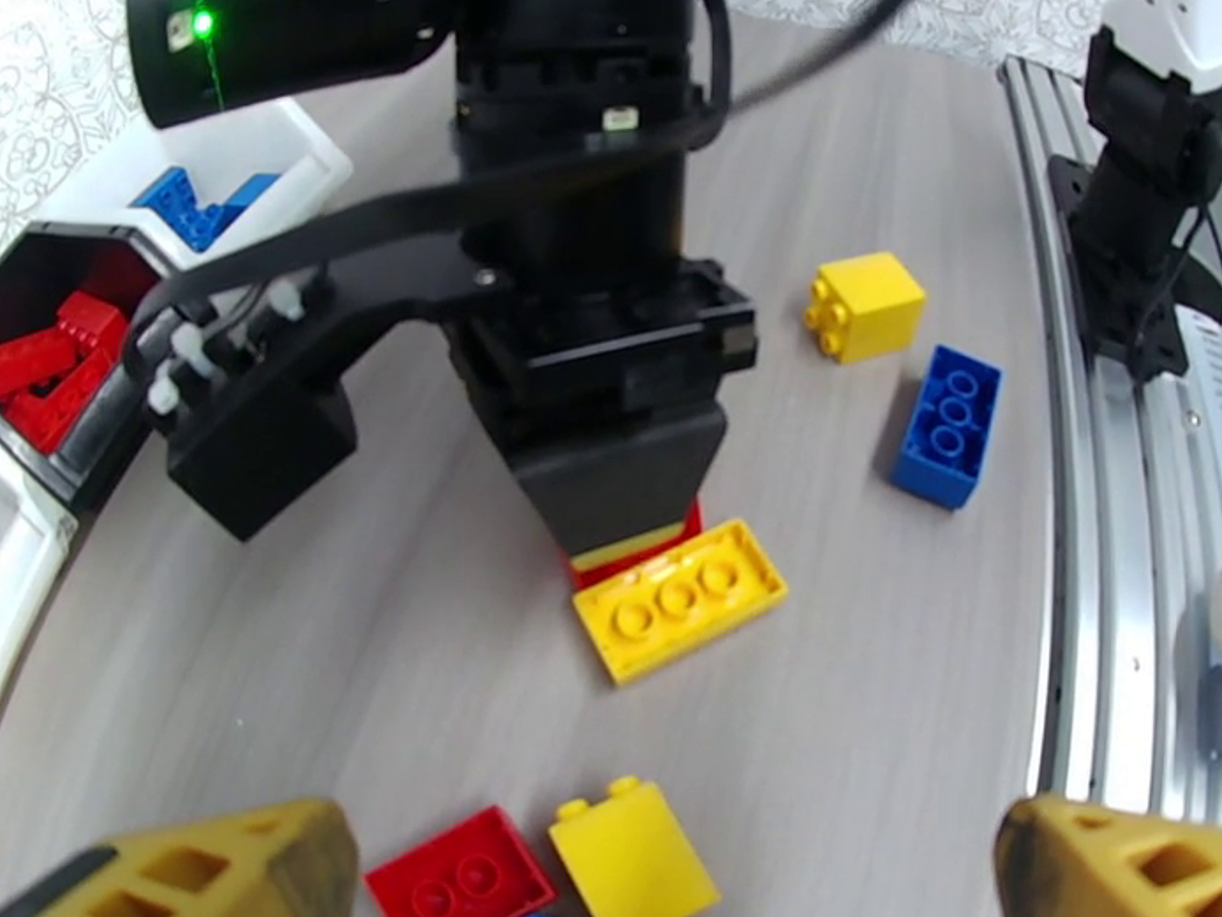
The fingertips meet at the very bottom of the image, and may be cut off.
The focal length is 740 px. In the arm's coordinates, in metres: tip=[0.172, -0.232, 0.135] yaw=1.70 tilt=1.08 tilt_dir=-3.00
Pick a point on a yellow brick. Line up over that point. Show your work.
Yellow brick: at (633, 864)
Going straight down, the gripper lands at: (674, 894)
Error right in the image ≈ -0.011 m
Error up in the image ≈ 0.008 m
Image right, in the arm's axes = (cos(yaw), sin(yaw)) = (cos(1.70), sin(1.70)) = (-0.129, 0.992)
Image up, in the arm's axes = (-sin(yaw), cos(yaw)) = (-0.992, -0.129)
Move = error right × image right + error up × image up = -0.011 × (-0.129, 0.992) + 0.008 × (-0.992, -0.129) = (-0.007, -0.012) m
Target = tip + move = (0.172, -0.232) + (-0.007, -0.012) = (0.165, -0.244) m
Distance to move = √((-0.007)² + (-0.012)²) = 0.014 m
Lined up to begin with (within 0.02 m)? 0.014 < 0.02, so yes
